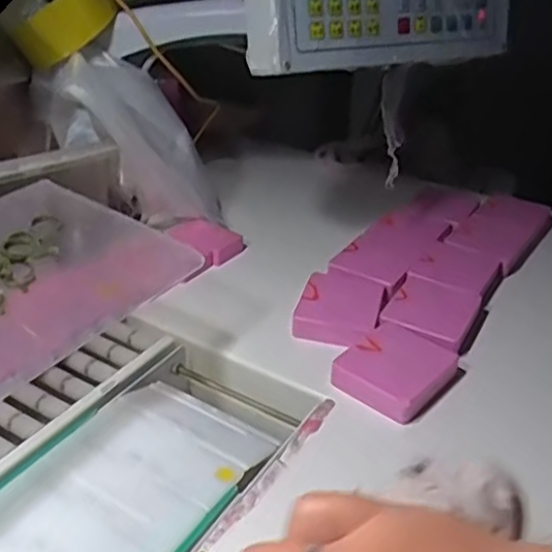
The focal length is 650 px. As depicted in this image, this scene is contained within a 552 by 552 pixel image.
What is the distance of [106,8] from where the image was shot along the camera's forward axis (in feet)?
2.006

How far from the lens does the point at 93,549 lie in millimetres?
365

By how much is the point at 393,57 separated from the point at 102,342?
34.0 centimetres

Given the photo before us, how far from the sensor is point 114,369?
50.5 cm

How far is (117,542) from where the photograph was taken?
1.210 feet

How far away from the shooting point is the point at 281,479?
0.424 metres

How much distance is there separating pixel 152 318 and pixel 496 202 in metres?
0.431

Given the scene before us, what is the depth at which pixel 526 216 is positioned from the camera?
2.386 feet

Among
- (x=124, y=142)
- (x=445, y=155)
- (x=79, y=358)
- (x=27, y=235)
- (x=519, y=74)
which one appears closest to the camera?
(x=27, y=235)

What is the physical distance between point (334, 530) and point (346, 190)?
62.9 centimetres

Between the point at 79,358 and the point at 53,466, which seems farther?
the point at 79,358

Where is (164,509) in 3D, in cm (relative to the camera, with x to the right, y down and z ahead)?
(-6.6, 13.8, 38.6)

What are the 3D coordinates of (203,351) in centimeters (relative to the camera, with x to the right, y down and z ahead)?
(-6.0, 6.2, 53.7)

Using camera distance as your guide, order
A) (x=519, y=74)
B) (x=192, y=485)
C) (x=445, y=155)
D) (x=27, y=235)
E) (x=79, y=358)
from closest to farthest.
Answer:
(x=192, y=485) < (x=27, y=235) < (x=79, y=358) < (x=519, y=74) < (x=445, y=155)

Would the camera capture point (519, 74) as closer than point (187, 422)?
No

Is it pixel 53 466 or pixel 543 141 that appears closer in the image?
pixel 53 466

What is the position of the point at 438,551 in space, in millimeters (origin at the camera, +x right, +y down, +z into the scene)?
(50, 85, 201)

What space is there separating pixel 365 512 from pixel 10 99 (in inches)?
23.57

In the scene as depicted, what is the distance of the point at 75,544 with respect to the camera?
0.367 m

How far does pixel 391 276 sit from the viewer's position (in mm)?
606

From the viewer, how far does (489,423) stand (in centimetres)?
75.0

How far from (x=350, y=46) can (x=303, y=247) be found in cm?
29.6

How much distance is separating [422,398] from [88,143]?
38.4 centimetres
